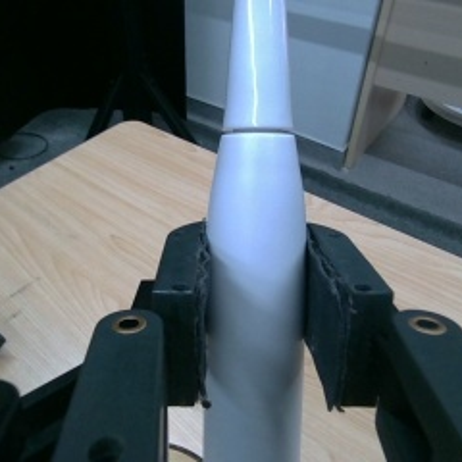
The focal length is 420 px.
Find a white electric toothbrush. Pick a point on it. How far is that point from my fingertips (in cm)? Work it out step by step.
Where the fingertips would meet: pixel (251, 255), depth ≈ 11.2 cm
White electric toothbrush: pixel (256, 226), depth ≈ 8.9 cm
Forward = object depth - fingertip depth = 8.9 - 11.2 = -2.3 cm
Right of the fingertips ≈ -0.1 cm
Down from the fingertips ≈ -0.7 cm
Total distance = √(forward² + right² + down²) = √((-2.3)² + (-0.1)² + (-0.7)²) = 2.4 cm
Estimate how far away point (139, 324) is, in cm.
7.0
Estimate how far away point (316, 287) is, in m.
0.089
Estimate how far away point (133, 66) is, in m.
1.419
